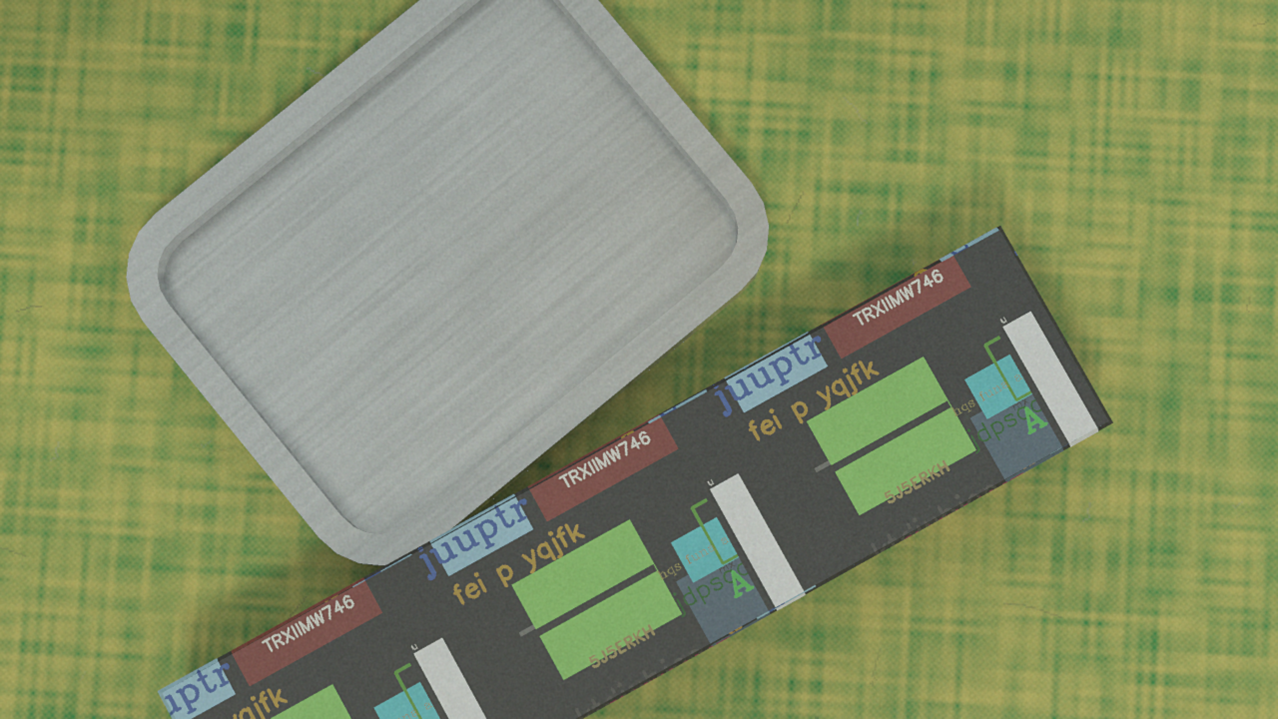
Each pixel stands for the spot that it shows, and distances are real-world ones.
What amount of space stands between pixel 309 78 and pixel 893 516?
0.540 feet

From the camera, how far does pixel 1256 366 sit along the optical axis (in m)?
0.59

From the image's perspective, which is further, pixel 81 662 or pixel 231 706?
pixel 81 662

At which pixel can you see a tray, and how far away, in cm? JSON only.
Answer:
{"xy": [446, 262], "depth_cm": 59.0}

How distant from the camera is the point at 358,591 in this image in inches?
21.67

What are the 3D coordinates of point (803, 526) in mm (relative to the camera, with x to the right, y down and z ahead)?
(34, 35, 552)

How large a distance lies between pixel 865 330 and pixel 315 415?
124 mm

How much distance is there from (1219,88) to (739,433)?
14.0cm

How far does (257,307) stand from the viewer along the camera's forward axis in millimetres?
589

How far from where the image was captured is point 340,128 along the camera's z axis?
0.59 meters

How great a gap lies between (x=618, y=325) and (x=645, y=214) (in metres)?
0.03

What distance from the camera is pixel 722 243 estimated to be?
59.1 cm

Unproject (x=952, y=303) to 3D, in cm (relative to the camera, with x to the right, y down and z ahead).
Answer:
(6.5, -1.2, 55.6)

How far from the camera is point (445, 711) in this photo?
54.8 cm

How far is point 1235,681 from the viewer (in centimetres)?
58.5

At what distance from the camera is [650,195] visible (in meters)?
0.59

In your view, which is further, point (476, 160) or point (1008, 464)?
point (476, 160)
